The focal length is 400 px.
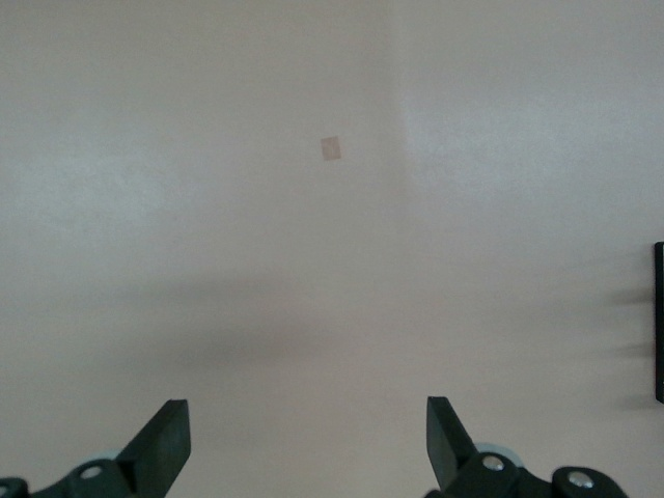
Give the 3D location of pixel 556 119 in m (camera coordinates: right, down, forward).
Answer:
(0.290, -0.175, 0.522)

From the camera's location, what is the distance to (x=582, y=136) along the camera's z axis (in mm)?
523

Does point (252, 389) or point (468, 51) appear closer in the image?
point (468, 51)

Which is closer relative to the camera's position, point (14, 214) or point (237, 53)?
point (237, 53)

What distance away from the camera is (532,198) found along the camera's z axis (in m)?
0.534

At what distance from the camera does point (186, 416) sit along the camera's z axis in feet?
0.495

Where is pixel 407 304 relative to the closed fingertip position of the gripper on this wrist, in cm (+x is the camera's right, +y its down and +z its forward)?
(11.0, 0.8, 39.3)

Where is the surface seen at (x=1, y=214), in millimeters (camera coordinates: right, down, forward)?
(-473, -56, 566)

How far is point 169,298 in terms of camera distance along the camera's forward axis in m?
0.570

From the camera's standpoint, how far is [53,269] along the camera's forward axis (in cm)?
57.2

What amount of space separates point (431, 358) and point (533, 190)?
26.7cm

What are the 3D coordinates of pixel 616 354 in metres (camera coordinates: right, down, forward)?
(0.390, 0.140, 0.552)

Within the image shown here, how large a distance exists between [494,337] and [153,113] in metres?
0.560

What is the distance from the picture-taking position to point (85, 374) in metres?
0.588

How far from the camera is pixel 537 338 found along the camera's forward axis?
55.4 centimetres

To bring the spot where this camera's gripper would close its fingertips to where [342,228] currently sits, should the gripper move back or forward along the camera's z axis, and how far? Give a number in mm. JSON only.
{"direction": "forward", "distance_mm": 385}

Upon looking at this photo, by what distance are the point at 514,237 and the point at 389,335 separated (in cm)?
21.6

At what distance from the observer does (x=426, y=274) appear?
551 millimetres

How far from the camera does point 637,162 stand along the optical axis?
52.3 cm

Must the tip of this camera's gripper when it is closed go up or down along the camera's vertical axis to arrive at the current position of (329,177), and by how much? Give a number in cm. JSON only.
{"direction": "up", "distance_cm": 16.4}

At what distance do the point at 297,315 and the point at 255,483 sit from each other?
0.267 metres

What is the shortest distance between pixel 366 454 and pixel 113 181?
53.0cm

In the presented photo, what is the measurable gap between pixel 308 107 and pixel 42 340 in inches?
20.17

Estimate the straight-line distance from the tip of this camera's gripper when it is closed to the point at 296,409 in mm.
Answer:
449

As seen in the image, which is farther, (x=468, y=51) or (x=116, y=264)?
(x=116, y=264)
